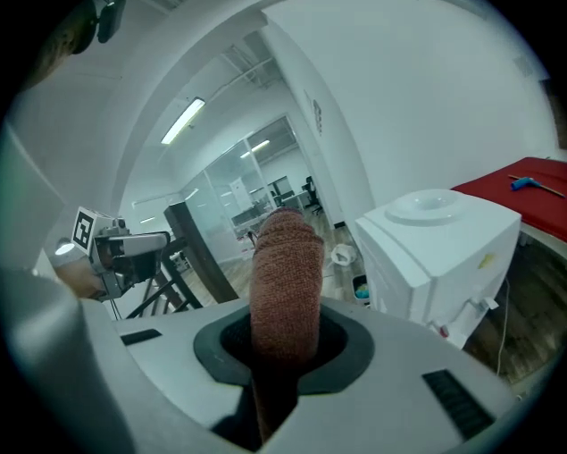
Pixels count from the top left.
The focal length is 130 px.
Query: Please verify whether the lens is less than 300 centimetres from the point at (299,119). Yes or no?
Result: Yes
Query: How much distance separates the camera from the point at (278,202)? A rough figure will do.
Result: 3.60 metres
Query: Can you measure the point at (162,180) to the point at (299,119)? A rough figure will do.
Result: 3.50 metres
